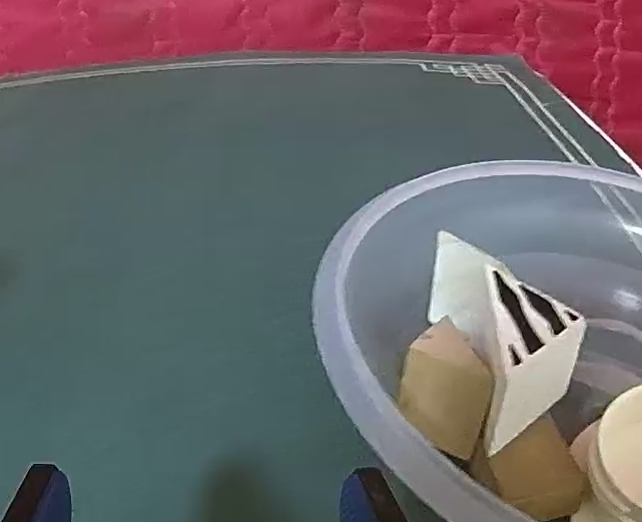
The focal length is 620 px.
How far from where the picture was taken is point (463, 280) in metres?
0.217

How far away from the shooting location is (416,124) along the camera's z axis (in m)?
0.426

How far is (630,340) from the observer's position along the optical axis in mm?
229

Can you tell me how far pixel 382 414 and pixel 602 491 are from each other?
0.067 meters

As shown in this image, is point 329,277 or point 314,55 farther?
point 314,55

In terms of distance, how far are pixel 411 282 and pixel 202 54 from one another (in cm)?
44.5

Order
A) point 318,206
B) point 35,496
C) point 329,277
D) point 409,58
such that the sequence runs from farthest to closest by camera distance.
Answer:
point 409,58 > point 318,206 > point 329,277 > point 35,496

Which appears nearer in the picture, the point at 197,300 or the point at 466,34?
the point at 197,300

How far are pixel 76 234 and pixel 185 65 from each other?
0.320m

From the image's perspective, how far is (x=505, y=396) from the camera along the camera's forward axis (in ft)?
0.505

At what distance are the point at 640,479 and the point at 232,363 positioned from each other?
14.5 cm

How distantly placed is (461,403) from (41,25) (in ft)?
2.042

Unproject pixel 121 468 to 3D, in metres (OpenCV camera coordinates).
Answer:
(-0.061, 0.065, 0.179)

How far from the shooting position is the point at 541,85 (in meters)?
0.520

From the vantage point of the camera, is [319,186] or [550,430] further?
[319,186]

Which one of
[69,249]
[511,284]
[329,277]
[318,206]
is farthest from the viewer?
[318,206]

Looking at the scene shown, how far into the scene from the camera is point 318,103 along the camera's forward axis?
18.06 inches

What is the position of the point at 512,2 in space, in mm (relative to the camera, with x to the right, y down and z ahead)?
(216, -277, 608)

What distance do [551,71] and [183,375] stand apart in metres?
0.586

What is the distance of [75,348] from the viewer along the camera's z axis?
8.93 inches

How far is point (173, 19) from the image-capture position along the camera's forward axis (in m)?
0.609

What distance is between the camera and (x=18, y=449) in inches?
7.21

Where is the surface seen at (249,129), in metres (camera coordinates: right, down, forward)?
(-0.046, -0.090, 0.414)
